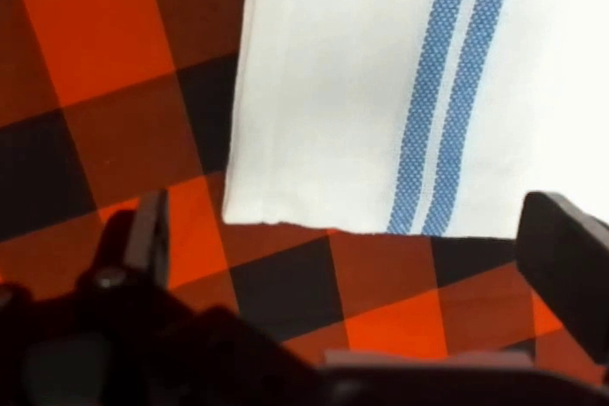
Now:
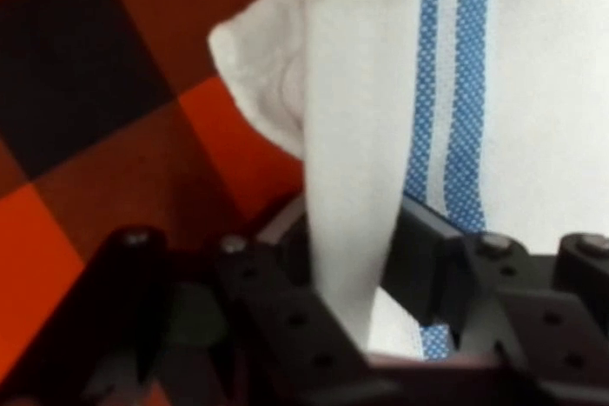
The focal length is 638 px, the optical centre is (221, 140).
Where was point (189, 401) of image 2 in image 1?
[206, 163]
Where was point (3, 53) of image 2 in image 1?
out of view
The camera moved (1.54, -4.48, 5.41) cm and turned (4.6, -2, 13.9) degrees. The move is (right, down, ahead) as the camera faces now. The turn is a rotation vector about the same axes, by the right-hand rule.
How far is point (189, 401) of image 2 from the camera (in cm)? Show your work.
Match in image 1: (206, 163)
Lens distortion: small
Without the rotation = (206, 163) rotated by (-4.6, 2, -13.9) degrees = (240, 214)
Disparity in y = 214 - 401 = -187 px
Pixels from centre = 214 - 140 = 74 px
Depth = (focal length · move down - pixels from centre · move ahead) / disparity = (638 · (-4.48) - 74 · 5.41) / (-187) = (-2858.24 - 400.34) / (-187) = -3258.58 / (-187) = 17.4 cm
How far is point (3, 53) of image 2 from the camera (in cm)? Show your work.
Match in image 1: out of view, so can't triangulate
Depth ≈ 14.8 cm
